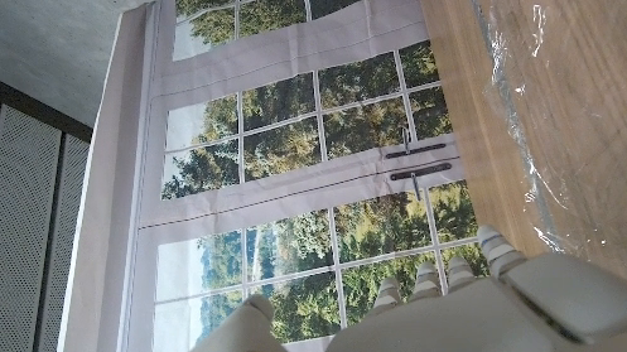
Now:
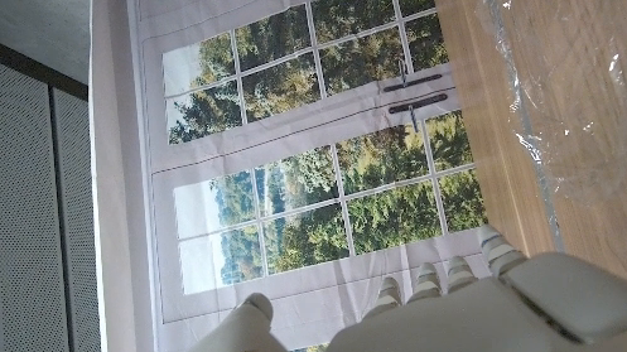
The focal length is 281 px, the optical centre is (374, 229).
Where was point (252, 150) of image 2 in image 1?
[246, 210]
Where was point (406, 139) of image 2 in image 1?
[408, 207]
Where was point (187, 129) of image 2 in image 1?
[182, 184]
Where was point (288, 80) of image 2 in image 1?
[290, 141]
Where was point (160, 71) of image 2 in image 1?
[164, 127]
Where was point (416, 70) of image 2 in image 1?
[420, 138]
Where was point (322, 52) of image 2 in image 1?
[326, 117]
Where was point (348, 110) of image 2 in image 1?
[349, 174]
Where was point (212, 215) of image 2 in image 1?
[195, 276]
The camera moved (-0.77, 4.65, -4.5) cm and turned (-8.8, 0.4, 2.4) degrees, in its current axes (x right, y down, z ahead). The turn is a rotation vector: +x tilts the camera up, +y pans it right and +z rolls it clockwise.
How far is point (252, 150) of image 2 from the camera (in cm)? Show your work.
Same point in image 1: (246, 210)
Lens distortion: small, but non-square pixels can throw off triangulation
Estimated depth ≈ 64.9 cm
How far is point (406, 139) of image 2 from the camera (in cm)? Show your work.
Same point in image 1: (408, 207)
Lens distortion: small, but non-square pixels can throw off triangulation
Estimated depth ≈ 59.6 cm
